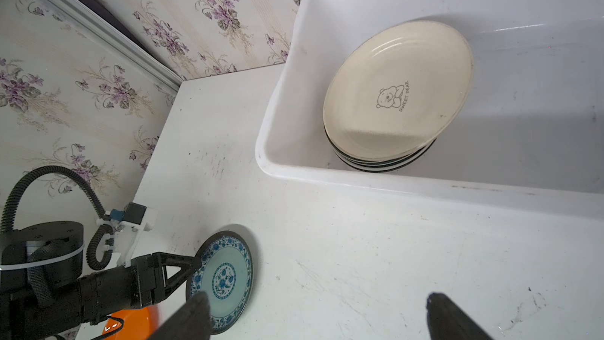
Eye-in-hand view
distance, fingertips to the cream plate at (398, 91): 31.4 centimeters
